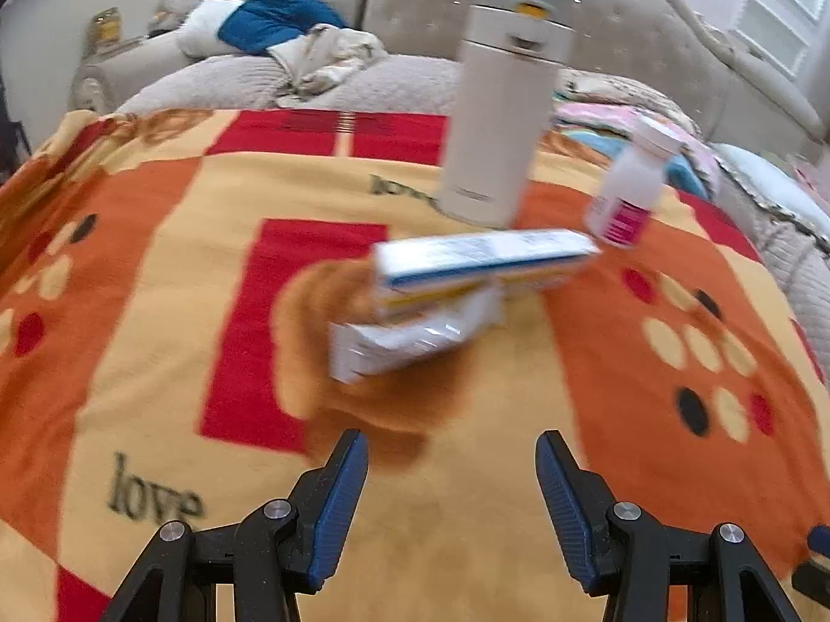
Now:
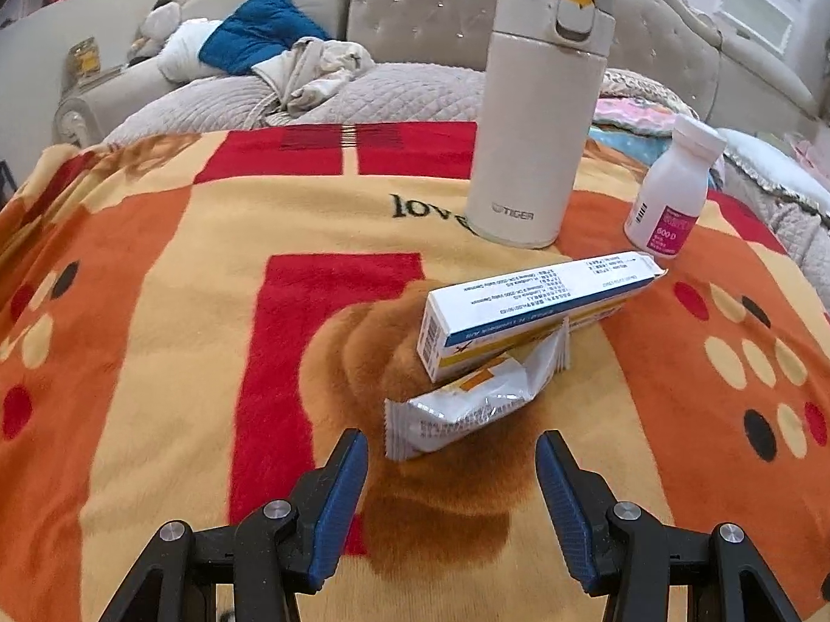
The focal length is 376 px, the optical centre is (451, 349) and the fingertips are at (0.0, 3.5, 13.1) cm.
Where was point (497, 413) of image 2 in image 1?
[427, 348]
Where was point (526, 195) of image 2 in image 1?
[486, 181]
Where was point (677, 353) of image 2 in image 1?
[613, 327]
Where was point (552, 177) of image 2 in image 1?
[508, 166]
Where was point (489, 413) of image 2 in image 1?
[421, 347]
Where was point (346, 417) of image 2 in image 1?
[306, 344]
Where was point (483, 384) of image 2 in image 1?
[416, 322]
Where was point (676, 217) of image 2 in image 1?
[630, 209]
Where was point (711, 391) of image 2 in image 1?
[645, 365]
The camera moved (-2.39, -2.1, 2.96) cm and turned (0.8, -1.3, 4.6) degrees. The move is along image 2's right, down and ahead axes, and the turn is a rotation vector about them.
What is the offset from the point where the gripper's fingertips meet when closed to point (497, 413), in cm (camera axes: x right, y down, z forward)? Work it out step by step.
In image 1: (427, 348)
Lens distortion: small
Without the rotation = (427, 348) rotated by (-0.8, 1.3, -4.6) degrees = (436, 355)
Shift in x = 436 − 497 = -61 px
Pixels from centre = 436 − 451 = -15 px
Depth = (focal length × move right − pixels from centre × move ahead) ÷ shift = (376 × (-2.39) − (-15) × 2.96) ÷ (-61) = (-898.64 − (-44.4)) ÷ (-61) = -854.24 ÷ (-61) = 14.0 cm
Right of the camera = (x − centre x) × depth ÷ focal length = (497 − 451) × 14.0 ÷ 376 = 1.7 cm
Down from the camera = (y − centre y) × depth ÷ focal length = (413 − 349) × 14.0 ÷ 376 = 2.4 cm
Offset = (right, down, depth) − fingertips = (1.7, 2.4, 14.0) − (0.0, 3.5, 13.1) = (1.7, -1.1, 0.9) cm
Between the fingers? maybe
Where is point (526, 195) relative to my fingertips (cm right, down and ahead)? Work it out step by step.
In image 1: (486, 181)
Lens distortion: too large to triangulate
Depth ≈ 19.6 cm
Right of the camera ≈ 4.3 cm
Down from the camera ≈ -8.7 cm
Offset = (right, down, depth) − fingertips = (4.3, -8.7, 19.6) − (0.0, 3.5, 13.1) = (4.3, -12.2, 6.5) cm
Between the fingers? no
